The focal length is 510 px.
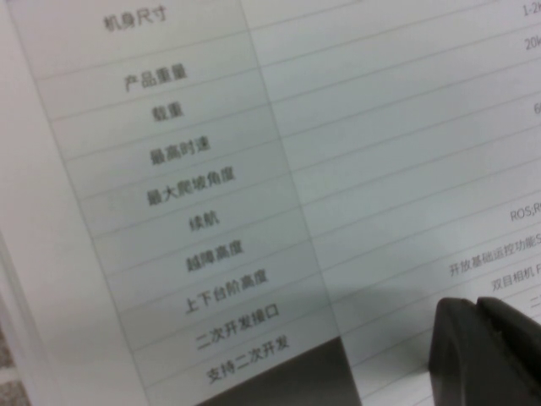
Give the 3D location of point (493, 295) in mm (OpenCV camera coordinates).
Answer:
(55, 21, 126)

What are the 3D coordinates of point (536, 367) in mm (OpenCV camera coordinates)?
(43, 25, 82)

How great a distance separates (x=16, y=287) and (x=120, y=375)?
2.7 centimetres

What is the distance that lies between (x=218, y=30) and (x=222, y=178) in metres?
0.03

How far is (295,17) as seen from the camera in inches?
4.41

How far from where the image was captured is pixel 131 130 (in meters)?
0.10

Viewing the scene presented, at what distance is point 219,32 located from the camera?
0.11m

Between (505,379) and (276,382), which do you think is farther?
(276,382)

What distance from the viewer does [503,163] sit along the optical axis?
0.410ft

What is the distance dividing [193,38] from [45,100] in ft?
0.10

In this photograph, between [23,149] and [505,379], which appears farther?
[23,149]

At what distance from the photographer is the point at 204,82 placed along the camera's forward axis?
0.353ft

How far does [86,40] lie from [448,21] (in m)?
0.08

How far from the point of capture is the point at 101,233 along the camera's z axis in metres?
0.10

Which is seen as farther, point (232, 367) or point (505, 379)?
point (232, 367)

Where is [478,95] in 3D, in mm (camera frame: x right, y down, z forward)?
(51, -27, 123)

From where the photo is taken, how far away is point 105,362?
105 mm

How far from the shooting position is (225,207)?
0.359 feet

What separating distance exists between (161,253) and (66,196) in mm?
22

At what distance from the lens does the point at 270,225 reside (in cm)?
11.2

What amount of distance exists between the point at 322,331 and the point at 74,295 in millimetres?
54
